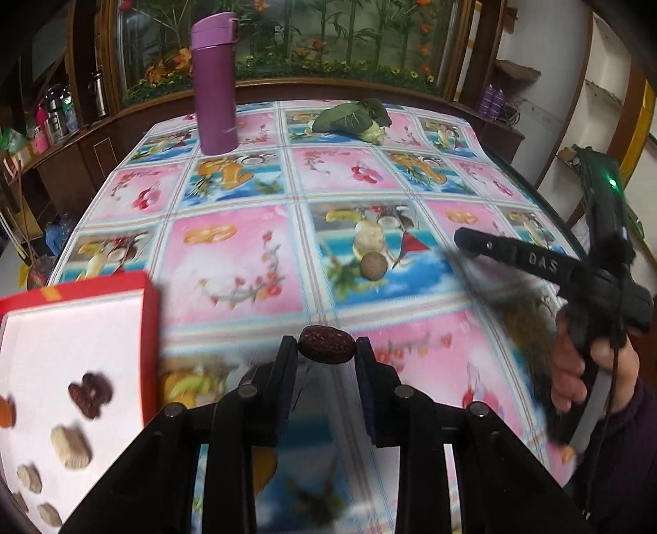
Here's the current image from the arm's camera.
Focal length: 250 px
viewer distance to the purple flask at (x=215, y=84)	24cm.
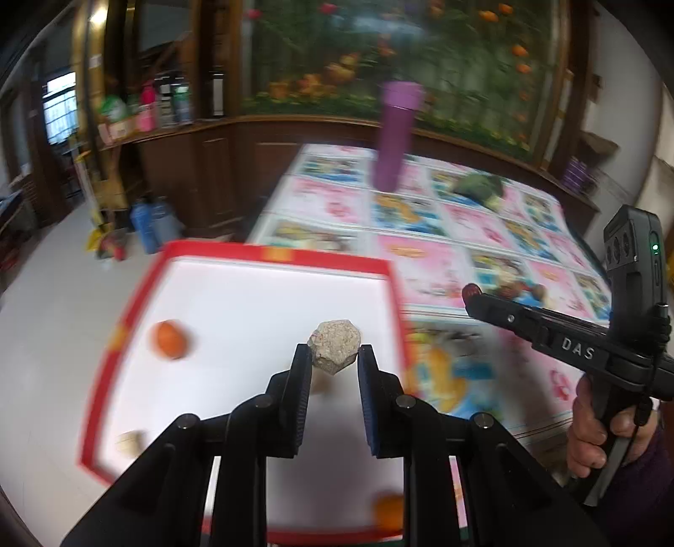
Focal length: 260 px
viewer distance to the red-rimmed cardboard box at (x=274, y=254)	27cm.
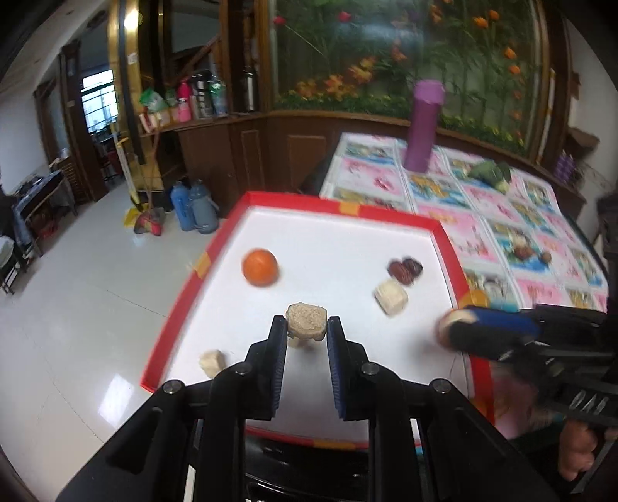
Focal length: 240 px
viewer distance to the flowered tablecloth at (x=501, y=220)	34cm.
